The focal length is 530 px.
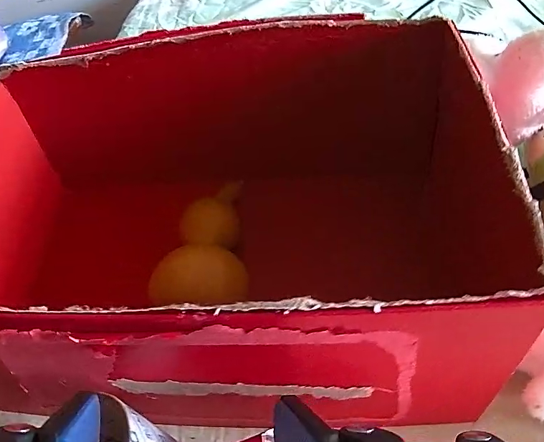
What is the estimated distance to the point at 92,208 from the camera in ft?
1.23

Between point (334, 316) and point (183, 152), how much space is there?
0.662 ft

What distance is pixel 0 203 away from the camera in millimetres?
292

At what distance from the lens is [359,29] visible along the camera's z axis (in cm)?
27.7

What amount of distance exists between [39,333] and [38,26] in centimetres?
56.5

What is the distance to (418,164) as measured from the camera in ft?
1.13

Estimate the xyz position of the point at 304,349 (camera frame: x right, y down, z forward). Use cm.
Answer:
(1.3, 4.9, 20.2)

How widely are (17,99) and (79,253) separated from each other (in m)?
0.11

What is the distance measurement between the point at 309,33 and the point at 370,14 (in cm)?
26.4

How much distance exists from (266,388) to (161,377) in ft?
0.15

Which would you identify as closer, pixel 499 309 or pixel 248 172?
pixel 499 309

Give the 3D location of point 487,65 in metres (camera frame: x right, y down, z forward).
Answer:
(0.129, -0.093, 0.290)

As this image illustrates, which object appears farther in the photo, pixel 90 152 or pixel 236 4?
pixel 236 4

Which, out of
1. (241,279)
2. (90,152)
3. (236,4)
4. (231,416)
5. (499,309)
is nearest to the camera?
(499,309)

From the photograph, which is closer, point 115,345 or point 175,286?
point 115,345

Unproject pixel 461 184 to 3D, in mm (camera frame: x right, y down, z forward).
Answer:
(104, -21, 279)

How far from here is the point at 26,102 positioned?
1.029 feet

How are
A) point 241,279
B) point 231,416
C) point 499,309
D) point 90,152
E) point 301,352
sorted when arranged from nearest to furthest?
1. point 499,309
2. point 301,352
3. point 231,416
4. point 241,279
5. point 90,152

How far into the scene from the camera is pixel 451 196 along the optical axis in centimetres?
29.6

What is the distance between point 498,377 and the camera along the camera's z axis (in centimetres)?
21.7

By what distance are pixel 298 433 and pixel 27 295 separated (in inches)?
10.58

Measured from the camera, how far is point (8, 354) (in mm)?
215

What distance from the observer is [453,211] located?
29.1 centimetres
